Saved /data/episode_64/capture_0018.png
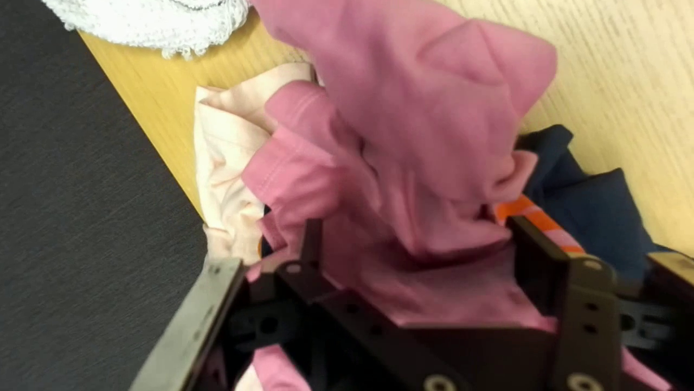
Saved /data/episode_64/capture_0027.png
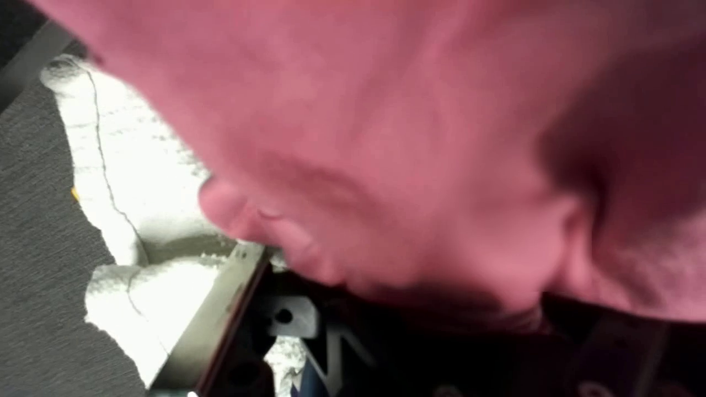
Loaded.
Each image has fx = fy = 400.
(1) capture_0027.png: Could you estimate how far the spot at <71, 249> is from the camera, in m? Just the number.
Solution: 1.07
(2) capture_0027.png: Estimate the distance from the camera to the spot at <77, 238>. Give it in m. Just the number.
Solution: 1.06
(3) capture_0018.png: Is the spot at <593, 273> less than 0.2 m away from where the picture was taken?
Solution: Yep.
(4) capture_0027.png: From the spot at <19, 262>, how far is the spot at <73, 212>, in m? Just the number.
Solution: 0.26
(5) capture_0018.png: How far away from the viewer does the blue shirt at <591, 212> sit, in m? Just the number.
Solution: 0.23
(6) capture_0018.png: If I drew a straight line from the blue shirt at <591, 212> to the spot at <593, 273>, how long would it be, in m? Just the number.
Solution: 0.14
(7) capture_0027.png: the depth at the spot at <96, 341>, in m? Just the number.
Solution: 1.20
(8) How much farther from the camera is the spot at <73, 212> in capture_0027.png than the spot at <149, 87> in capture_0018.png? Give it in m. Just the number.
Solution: 0.76
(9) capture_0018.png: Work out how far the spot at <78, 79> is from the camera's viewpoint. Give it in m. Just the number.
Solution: 1.03
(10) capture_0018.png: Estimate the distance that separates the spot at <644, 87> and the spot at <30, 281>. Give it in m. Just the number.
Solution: 1.52
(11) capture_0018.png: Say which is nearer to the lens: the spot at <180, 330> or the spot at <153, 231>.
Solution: spot at <180, 330>
